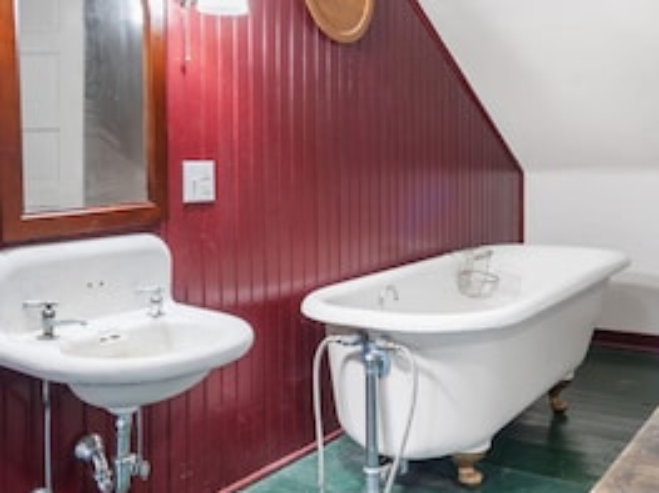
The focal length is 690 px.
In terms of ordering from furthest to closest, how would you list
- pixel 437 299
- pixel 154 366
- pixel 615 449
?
pixel 437 299 > pixel 615 449 > pixel 154 366

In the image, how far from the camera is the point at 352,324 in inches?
82.2

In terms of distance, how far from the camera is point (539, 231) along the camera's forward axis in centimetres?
415

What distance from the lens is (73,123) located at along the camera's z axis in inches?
71.9

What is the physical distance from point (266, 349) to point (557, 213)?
91.0 inches

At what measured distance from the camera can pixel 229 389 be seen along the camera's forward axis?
231cm

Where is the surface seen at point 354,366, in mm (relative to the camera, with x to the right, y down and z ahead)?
(90, 368, 2239)

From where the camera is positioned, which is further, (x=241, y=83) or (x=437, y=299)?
(x=437, y=299)

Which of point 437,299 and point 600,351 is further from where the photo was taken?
point 600,351

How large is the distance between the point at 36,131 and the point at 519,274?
7.69 feet

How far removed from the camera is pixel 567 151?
3764 mm

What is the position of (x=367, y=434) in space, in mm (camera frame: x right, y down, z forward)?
(127, 562, 2191)

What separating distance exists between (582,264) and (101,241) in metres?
2.25

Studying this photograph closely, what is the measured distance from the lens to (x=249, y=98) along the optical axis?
7.53 feet

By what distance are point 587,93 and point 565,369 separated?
1381 millimetres

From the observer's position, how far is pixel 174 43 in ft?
6.66

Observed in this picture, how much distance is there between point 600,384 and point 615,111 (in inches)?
52.7

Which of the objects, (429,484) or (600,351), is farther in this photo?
(600,351)

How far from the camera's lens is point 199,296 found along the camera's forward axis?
7.13 ft

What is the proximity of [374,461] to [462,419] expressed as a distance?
30cm

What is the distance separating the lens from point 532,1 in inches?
112

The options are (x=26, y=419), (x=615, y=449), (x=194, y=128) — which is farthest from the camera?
(x=615, y=449)

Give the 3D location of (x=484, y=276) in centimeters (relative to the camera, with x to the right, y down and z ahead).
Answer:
(74, 13, 323)
